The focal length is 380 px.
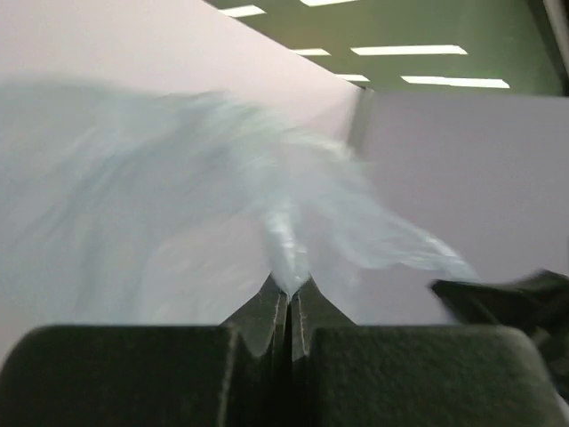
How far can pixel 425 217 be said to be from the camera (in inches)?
35.24

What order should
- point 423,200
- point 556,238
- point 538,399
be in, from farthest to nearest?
point 423,200 > point 556,238 > point 538,399

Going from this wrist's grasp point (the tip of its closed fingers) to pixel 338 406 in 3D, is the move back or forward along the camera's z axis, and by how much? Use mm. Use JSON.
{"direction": "back", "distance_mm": 118}

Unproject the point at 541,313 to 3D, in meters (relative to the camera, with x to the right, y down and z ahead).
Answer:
(0.230, 0.089, 0.329)

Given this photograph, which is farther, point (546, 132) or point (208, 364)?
point (546, 132)

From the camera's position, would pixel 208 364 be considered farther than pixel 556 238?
No

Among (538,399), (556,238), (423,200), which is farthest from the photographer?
(423,200)

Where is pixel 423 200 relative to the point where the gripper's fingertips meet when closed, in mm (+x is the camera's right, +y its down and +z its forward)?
(332, -51, 757)

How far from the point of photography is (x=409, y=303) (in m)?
0.899

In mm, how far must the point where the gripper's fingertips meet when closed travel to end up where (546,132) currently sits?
856

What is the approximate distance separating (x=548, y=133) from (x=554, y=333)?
0.612 meters

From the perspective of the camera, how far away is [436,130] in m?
0.928

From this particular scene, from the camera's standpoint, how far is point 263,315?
0.091m

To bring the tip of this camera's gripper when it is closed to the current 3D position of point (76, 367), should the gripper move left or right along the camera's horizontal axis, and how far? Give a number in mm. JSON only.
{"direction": "left", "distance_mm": 21}

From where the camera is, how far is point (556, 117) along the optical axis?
77.3cm

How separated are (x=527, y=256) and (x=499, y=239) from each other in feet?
0.203

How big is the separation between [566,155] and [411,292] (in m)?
0.437

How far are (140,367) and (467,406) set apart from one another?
2.7 centimetres

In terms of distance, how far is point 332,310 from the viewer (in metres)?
0.094

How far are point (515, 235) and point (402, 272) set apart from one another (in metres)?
0.264

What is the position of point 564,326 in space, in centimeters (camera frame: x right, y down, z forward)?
(24.9, 10.0, 32.6)

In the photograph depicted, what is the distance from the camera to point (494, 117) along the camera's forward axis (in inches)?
33.40

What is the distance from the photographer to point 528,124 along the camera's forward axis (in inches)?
31.61

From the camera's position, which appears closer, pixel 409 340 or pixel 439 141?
pixel 409 340

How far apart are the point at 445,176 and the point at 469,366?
93.7 cm

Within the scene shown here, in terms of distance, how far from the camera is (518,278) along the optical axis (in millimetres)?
751

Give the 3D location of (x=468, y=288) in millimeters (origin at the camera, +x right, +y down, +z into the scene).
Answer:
(175, 71, 355)
